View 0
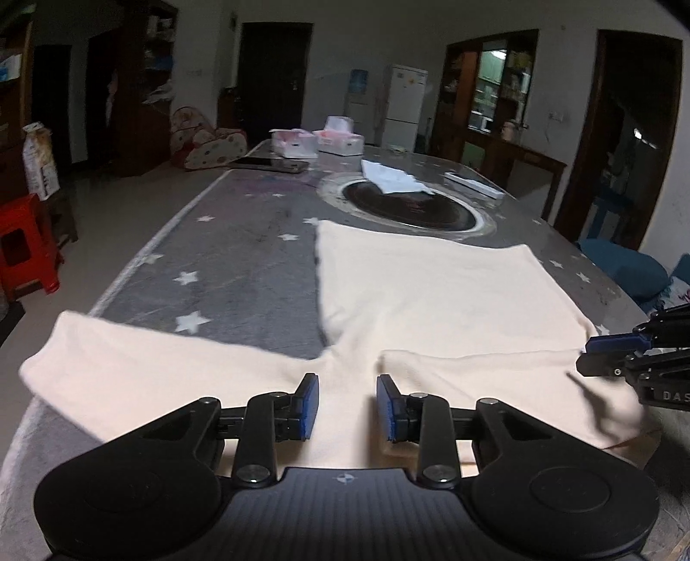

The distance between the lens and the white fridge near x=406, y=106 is 3.77 meters.
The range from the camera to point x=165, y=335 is 0.19 meters.
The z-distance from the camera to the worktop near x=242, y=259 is 0.30 meters.
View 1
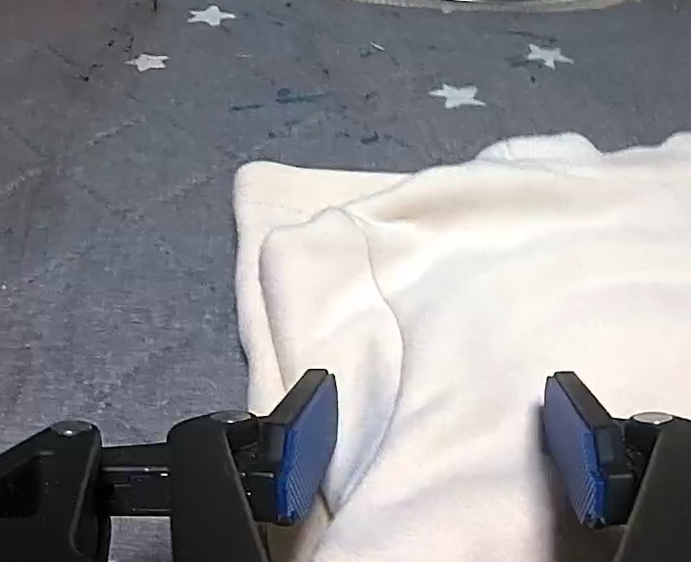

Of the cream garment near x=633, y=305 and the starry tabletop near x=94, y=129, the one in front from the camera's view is the cream garment.
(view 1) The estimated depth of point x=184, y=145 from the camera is 0.28 meters.
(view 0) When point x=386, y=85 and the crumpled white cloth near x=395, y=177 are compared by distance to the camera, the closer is the crumpled white cloth near x=395, y=177.
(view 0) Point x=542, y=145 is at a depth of 2.17 meters.
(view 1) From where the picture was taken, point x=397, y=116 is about 0.30 meters away.
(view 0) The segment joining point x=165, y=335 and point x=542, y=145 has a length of 3.05 meters.
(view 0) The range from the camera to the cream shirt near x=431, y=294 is 0.27 meters.
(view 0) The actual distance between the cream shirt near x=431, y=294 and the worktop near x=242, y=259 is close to 0.18 meters.
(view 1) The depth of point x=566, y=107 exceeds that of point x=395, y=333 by 0.12 meters.
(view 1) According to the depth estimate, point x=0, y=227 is 0.25 meters from the camera.
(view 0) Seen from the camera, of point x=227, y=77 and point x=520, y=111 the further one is point x=227, y=77.
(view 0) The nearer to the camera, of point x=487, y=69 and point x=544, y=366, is point x=544, y=366.
